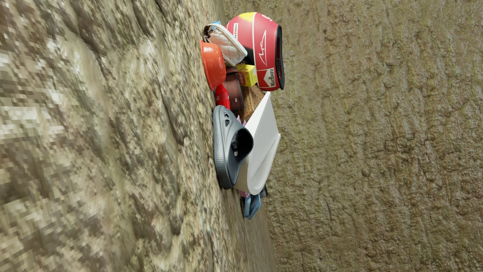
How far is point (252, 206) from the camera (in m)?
1.108
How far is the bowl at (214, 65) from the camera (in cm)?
88.7
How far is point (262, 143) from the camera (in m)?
0.933
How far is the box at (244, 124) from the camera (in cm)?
101.4
